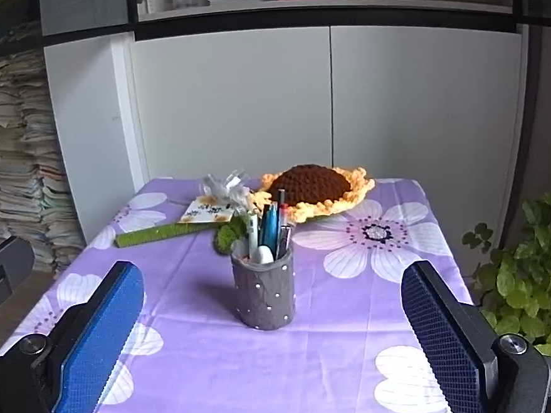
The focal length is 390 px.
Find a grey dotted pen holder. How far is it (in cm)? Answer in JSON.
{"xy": [263, 292], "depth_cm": 40.2}
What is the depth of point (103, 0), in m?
0.807
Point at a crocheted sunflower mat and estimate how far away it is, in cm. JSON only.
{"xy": [315, 187], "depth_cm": 61.2}
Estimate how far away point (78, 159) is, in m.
1.022
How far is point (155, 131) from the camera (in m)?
1.033
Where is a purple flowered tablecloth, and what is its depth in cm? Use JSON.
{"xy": [278, 372], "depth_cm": 36.3}
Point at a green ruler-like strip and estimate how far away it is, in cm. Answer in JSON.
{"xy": [158, 234], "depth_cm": 61.0}
